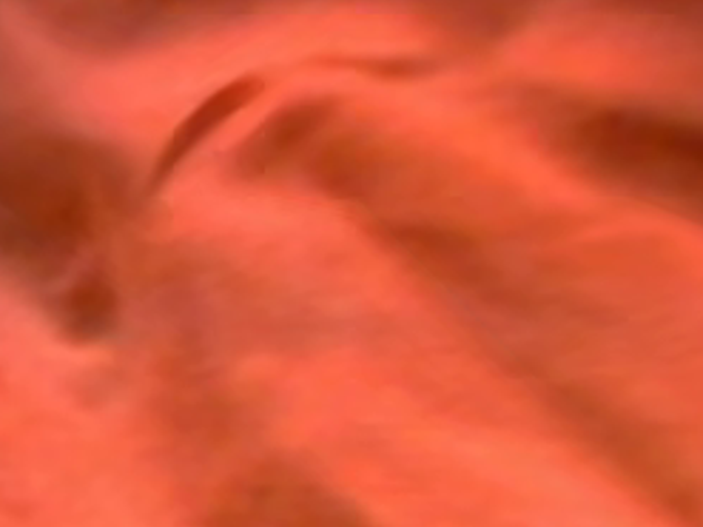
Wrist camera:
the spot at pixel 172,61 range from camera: 0.119 m
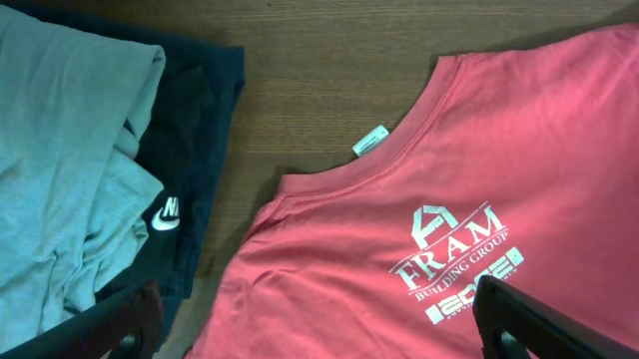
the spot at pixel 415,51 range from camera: 0.289 m
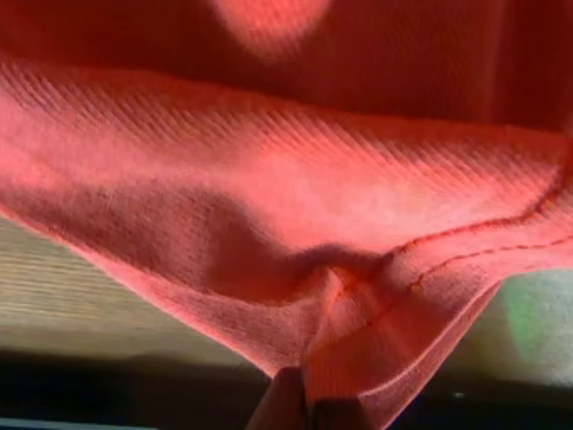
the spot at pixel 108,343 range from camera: 0.181 m
